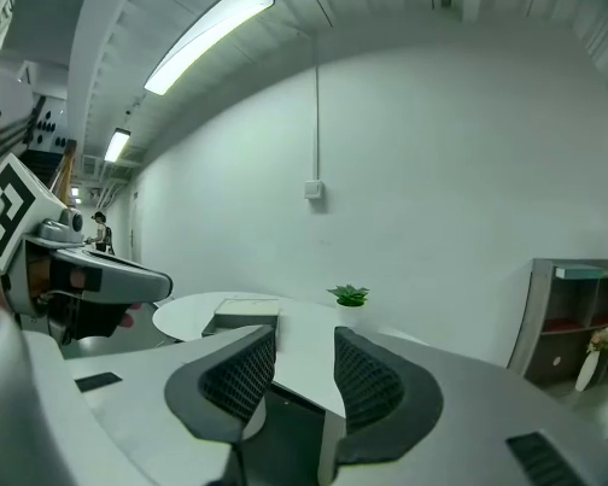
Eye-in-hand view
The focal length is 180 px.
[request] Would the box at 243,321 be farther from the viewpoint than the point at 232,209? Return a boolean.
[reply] false
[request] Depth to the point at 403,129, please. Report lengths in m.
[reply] It's 0.694 meters away.
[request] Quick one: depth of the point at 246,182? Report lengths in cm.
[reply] Its depth is about 115.3 centimeters.
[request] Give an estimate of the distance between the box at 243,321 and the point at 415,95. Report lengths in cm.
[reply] Best guess: 124.3 centimeters.
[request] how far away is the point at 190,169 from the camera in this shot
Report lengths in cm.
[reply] Depth: 154.7 centimeters.
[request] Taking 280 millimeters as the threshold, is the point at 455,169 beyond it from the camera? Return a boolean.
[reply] true
